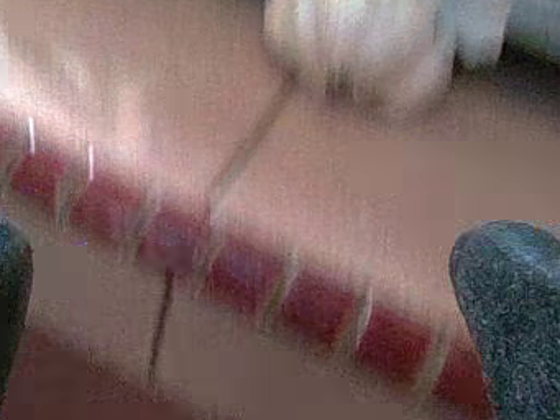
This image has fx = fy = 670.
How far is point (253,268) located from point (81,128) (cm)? 5.7 cm
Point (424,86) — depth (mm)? 201 mm
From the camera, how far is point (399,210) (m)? 0.170 m
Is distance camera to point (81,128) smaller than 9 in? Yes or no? yes
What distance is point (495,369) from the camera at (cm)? 9.4 cm
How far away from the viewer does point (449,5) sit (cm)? 19.6 cm
